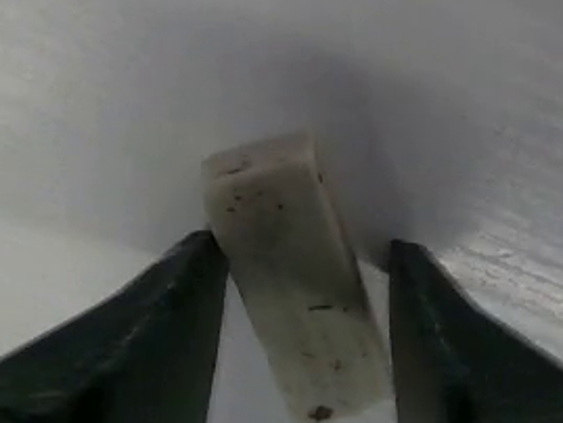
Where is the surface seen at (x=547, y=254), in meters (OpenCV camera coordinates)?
(0.049, 0.008, 0.148)

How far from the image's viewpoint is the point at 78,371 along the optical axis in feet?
0.28

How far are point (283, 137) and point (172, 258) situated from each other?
0.03 meters

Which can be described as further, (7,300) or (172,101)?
(7,300)

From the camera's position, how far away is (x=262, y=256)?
5.44 inches

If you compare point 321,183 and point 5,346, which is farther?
point 5,346

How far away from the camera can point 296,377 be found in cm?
15.2

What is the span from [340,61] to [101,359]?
0.07m

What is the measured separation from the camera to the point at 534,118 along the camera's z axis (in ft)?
0.45

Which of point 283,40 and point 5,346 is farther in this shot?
point 5,346

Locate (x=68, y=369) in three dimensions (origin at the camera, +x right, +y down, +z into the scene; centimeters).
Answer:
(-2.2, 1.6, 8.7)

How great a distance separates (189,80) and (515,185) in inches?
2.33

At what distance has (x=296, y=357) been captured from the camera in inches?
5.87

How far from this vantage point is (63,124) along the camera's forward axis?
0.14 meters

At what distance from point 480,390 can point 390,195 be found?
6.9cm

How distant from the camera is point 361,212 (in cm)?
14.6

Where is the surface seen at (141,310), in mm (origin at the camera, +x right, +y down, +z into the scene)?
(-17, 12, 105)

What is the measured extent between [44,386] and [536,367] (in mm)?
50

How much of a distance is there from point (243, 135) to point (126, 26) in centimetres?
2.6

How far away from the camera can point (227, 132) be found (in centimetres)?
14.1

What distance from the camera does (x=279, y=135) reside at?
0.14m
